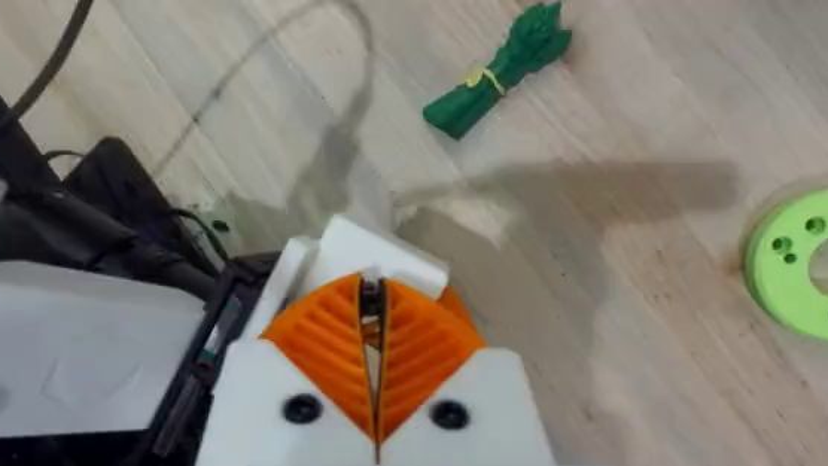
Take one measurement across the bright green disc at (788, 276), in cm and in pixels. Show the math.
Actual span: about 7.4 cm
Edge pixels: (788, 198), (788, 326)
Apparent span = 326 - 198 = 128 px
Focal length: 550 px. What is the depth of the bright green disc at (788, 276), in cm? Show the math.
Distance from the camera = focal length * actual span / apparent span = 550 * 7.4 / 128 = 31.8 cm
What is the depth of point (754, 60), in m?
0.319
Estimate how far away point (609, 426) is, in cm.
36.9
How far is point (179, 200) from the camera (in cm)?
43.2
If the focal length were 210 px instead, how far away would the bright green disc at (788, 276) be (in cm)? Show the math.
Distance from the camera = focal length * actual span / apparent span = 210 * 7.4 / 128 = 12.1 cm
